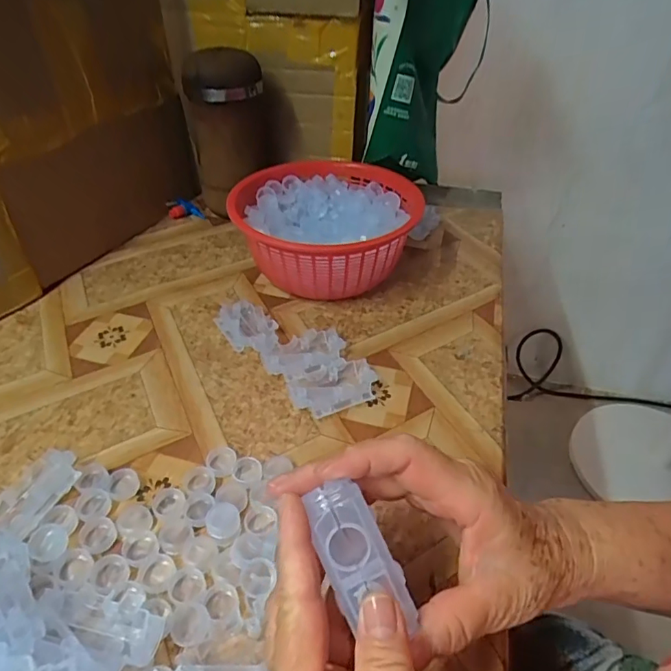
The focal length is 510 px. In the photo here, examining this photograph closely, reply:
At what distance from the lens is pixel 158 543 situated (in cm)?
30.4

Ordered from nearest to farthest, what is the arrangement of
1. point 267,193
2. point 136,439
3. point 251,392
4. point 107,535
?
point 107,535 → point 136,439 → point 251,392 → point 267,193

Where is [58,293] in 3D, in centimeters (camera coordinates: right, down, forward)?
(-27.2, -4.1, 50.1)

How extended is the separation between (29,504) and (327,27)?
549mm

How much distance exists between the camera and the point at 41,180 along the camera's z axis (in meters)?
0.474

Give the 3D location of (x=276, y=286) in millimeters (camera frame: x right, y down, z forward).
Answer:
(-60, -50, 519)

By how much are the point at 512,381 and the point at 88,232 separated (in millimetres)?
1262

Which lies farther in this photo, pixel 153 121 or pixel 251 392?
pixel 153 121

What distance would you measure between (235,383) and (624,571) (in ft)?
0.942

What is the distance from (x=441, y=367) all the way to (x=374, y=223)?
0.560 ft

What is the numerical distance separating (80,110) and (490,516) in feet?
1.650

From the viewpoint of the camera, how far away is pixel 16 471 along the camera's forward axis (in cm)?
34.6

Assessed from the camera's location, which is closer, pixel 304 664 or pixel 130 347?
pixel 304 664

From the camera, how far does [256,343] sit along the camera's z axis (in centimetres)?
43.7

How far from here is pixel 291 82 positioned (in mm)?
623

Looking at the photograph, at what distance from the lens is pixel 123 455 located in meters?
0.357

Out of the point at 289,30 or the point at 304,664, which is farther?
the point at 289,30

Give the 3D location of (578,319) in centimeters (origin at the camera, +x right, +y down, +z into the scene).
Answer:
(66.6, -4.4, 140.3)

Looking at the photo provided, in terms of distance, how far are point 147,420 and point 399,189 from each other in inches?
13.44

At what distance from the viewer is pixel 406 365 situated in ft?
1.419

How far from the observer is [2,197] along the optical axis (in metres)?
0.443

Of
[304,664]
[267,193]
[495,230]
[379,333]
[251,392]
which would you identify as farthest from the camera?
[495,230]

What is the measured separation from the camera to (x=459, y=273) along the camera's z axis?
21.49 inches
